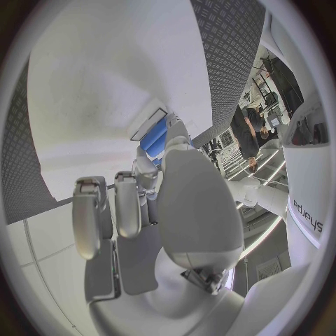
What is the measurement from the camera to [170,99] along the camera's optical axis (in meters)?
0.110

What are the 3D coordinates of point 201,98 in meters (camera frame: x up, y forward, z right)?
(0.092, 0.134, 0.061)

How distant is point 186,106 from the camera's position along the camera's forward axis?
138 millimetres

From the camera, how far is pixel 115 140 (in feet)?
0.413

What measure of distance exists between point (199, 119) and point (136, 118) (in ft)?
0.521

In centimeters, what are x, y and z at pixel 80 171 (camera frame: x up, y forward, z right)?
(-0.5, 13.0, -15.2)

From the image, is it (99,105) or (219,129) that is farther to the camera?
(219,129)

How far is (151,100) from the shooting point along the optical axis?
3.83 inches

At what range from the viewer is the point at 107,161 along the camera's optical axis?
162 mm

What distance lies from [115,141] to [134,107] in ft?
0.188

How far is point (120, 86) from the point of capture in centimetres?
6.4

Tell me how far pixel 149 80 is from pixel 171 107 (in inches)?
2.25

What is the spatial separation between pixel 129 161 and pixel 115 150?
7.8 centimetres

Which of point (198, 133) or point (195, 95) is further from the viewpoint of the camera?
point (198, 133)

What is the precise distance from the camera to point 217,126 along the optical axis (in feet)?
1.124

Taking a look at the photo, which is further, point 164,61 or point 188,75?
point 188,75

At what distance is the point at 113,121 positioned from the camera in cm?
9.4

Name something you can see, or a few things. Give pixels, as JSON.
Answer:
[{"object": "block", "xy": [158, 142]}, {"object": "palm", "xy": [136, 267]}]
